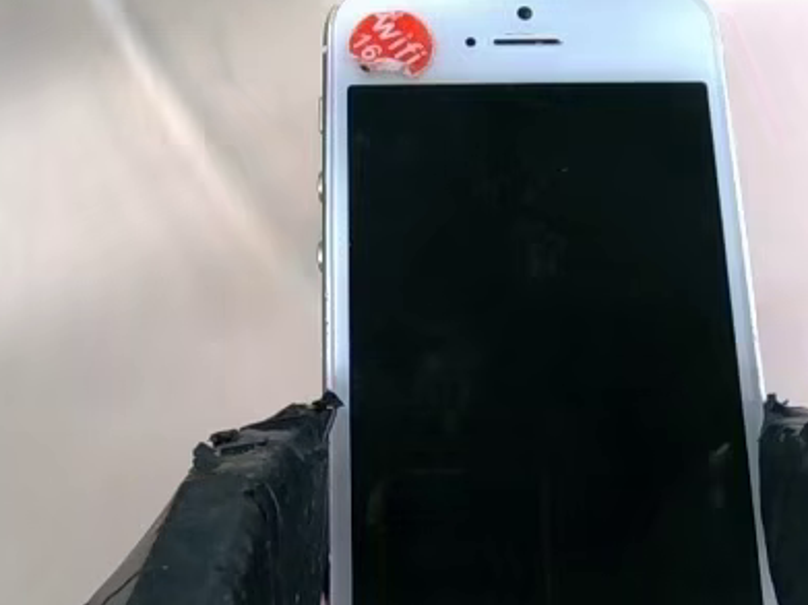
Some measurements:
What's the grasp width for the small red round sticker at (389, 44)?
Just about 0.5 in.
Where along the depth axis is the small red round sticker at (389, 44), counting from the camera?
Close to 4.6 in.
